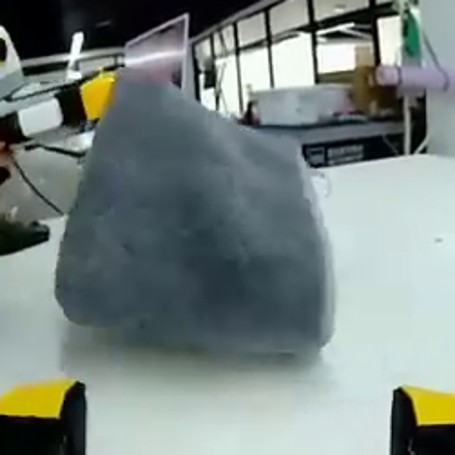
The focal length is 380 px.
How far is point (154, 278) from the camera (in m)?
0.23
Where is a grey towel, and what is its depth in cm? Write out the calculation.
Position in the image: (194, 247)
Edges: (78, 192), (330, 267)
Span in the image = sqrt((330 - 78)^2 + (267 - 192)^2) = 263 px
True span: about 16.1 cm
Distance = focal length * true span / span in the image = 380 * 16.1 / 263 = 23.3 cm
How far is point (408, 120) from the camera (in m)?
2.33
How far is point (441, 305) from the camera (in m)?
0.28
